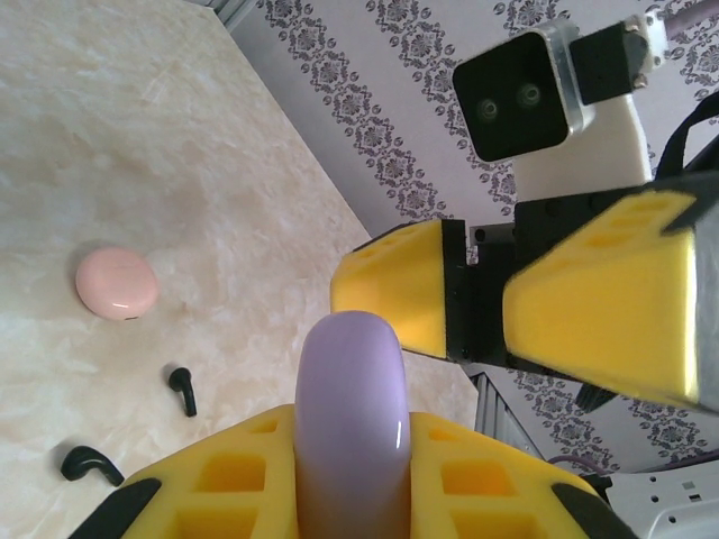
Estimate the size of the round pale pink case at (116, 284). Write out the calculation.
True size ≈ 4.6 cm
Edges: (116, 248), (116, 319)
Size in pixels = 319 - 248 = 71 px
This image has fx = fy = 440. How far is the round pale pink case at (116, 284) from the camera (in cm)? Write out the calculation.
Depth = focal length * true size / size in pixels = 440 * 4.6 / 71 = 28.5 cm
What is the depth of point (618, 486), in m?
0.412
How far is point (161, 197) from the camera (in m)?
0.367
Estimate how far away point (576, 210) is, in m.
0.158
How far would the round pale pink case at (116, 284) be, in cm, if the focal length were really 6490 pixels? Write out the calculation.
Depth = focal length * true size / size in pixels = 6490 * 4.6 / 71 = 420.5 cm
